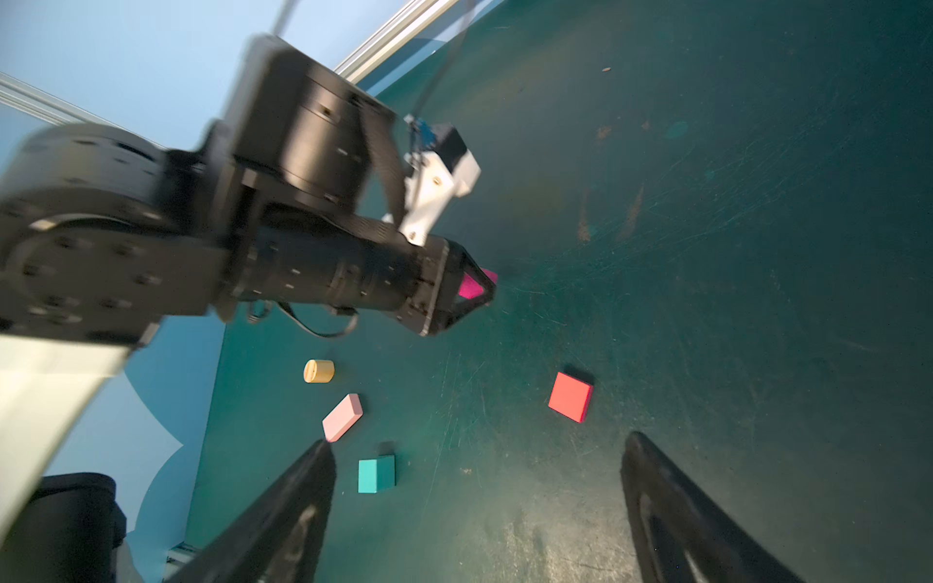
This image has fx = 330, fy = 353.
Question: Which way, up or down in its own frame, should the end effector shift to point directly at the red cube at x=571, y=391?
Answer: down

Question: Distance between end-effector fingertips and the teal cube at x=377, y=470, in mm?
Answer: roughly 330 mm

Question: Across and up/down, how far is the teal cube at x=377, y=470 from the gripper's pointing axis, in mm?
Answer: left 101 mm, then down 264 mm

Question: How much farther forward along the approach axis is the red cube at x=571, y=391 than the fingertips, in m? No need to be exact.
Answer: roughly 0.15 m

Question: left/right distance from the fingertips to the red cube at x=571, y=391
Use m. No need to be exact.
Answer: right 0.09 m

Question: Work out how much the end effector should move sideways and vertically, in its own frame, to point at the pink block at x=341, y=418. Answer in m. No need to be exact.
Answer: left 0.17 m, then down 0.27 m

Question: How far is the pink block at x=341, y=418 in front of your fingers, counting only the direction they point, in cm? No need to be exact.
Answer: roughly 25 cm

